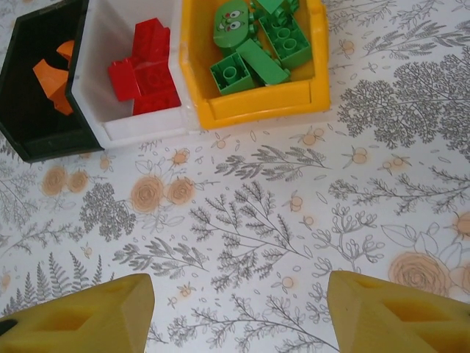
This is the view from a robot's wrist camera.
(1) If the white container at (x=111, y=20) were pushed to the left in the image, would it end up nearer the photo's centre?
Solution: No
(2) If I add a logo on one half, which half makes it overlap the white container at (x=111, y=20), right or left?
Solution: Left
